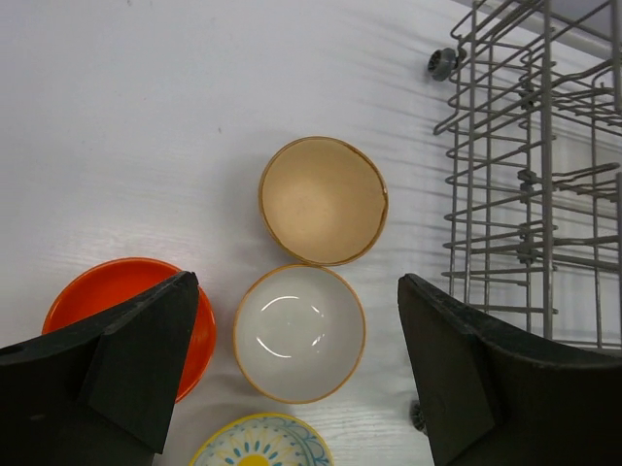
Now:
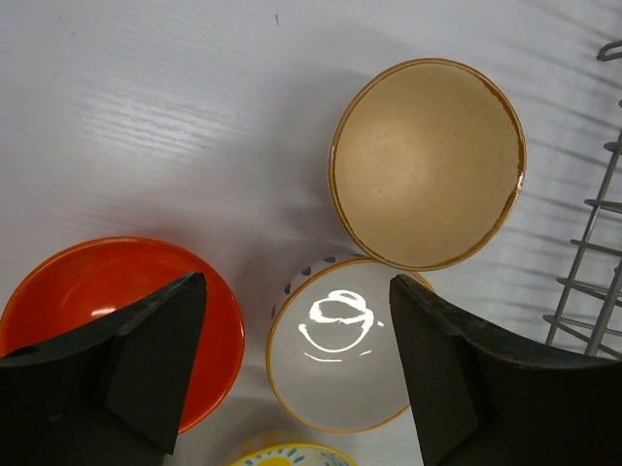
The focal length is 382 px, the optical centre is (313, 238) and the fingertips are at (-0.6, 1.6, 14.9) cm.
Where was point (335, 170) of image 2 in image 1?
[264, 209]
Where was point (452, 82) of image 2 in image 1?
[328, 150]
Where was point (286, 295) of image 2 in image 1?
[242, 295]
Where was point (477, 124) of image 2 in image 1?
[353, 173]
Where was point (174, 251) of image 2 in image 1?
[160, 266]
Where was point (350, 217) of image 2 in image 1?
[281, 238]
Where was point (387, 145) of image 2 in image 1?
[297, 194]
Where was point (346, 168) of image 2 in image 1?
[272, 209]
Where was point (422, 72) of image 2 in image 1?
[306, 146]
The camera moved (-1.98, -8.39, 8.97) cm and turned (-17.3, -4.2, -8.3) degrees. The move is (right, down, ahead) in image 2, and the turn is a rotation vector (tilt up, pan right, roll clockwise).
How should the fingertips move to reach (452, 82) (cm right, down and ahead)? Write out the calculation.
In image 1: (328, 150)
Lens distortion: small
Without the rotation = (328, 150) rotated by (17.3, 4.2, 8.3) degrees = (383, 20)
Parallax in x = 383 - 452 = -69 px
Pixels from centre = 383 - 313 = 70 px
Depth = (focal length * move right - pixels from centre * move ahead) / parallax = (382 * (-1.98) - 70 * 8.97) / (-69) = (-756.36 - 627.9) / (-69) = -1384.26 / (-69) = 20.1 cm
Right of the camera = (x - centre x) * depth / focal length = (452 - 313) * 20.1 / 382 = 7.3 cm
Down from the camera = (y - centre y) * depth / focal length = (82 - 238) * 20.1 / 382 = -8.2 cm
From the fingertips = (right, down, depth) - fingertips = (7.3, -8.2, 20.1) - (-0.6, 1.6, 14.9) = (7.9, -9.8, 5.2) cm
Would closing now pinch that exact spot? no
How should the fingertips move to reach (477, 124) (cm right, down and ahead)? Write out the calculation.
In image 1: (353, 173)
Lens distortion: small
Without the rotation = (353, 173) rotated by (17.3, 4.2, 8.3) degrees = (406, 52)
Parallax in y = 52 - 124 = -72 px
Pixels from centre = 52 - 238 = -186 px
Depth = (focal length * move down - pixels from centre * move ahead) / parallax = (382 * (-8.39) - (-186) * 8.97) / (-72) = (-3204.98 - (-1668.42)) / (-72) = -1536.56 / (-72) = 21.3 cm
Right of the camera = (x - centre x) * depth / focal length = (477 - 313) * 21.3 / 382 = 9.1 cm
Down from the camera = (y - centre y) * depth / focal length = (124 - 238) * 21.3 / 382 = -6.4 cm
From the fingertips = (right, down, depth) - fingertips = (9.1, -6.4, 21.3) - (-0.6, 1.6, 14.9) = (9.7, -8.0, 6.4) cm
Would closing now pinch that exact spot? no
